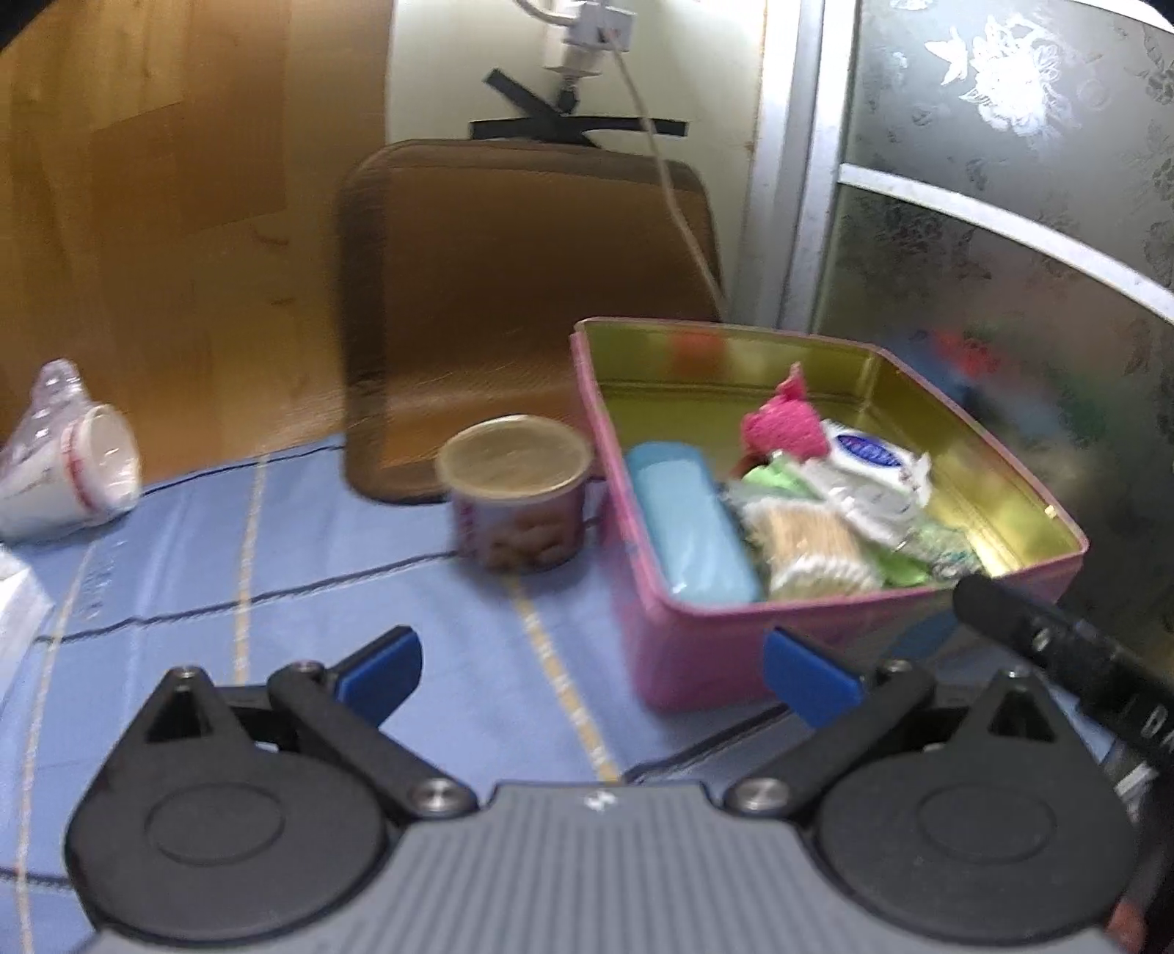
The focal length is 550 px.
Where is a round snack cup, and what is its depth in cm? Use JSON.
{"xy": [522, 500], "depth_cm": 26.6}
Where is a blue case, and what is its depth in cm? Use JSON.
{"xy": [690, 529], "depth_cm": 27.9}
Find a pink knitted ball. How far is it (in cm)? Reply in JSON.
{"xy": [782, 434], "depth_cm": 35.9}
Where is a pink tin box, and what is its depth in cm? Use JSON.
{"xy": [705, 639], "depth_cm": 19.6}
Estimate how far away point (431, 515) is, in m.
0.331
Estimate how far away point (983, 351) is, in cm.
41.0
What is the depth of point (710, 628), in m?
0.193
